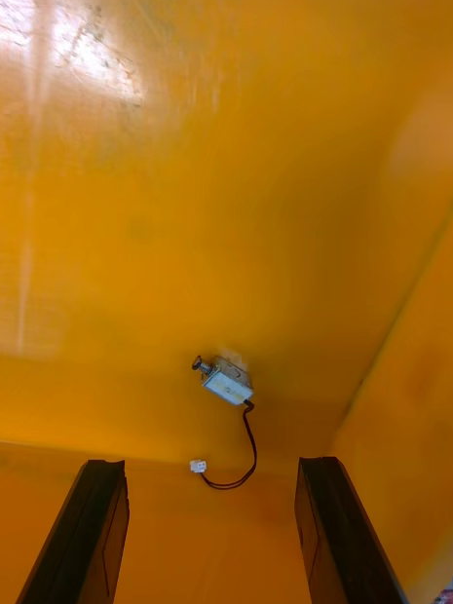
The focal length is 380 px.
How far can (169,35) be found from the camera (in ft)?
0.369

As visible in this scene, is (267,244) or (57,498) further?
(57,498)

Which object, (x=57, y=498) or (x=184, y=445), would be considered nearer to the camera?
(x=57, y=498)

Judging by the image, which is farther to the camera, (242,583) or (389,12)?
(242,583)

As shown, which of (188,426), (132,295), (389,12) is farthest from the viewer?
(188,426)

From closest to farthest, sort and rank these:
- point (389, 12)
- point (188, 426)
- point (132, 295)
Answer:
point (389, 12) < point (132, 295) < point (188, 426)

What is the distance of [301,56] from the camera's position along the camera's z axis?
11.9 centimetres

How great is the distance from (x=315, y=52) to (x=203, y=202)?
59 mm

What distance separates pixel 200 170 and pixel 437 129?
84 mm

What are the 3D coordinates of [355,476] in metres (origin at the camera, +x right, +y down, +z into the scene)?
(0.059, 0.080, 0.179)

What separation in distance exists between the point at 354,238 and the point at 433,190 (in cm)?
3.3

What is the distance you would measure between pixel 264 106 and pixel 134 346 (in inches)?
4.11

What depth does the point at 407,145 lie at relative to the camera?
13.4 cm

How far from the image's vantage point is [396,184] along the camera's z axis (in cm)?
14.0

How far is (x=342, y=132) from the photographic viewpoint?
130mm

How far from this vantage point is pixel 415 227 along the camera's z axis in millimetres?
149

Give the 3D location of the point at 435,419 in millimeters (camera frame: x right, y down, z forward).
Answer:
(76, 43, 141)

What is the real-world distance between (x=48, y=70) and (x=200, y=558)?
0.627 feet

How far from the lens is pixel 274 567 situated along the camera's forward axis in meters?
0.168

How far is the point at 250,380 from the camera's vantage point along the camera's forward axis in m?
0.175

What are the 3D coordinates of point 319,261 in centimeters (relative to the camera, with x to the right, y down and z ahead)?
(3.6, -1.6, 15.2)

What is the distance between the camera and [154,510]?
17.4 centimetres

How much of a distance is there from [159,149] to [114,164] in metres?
0.016
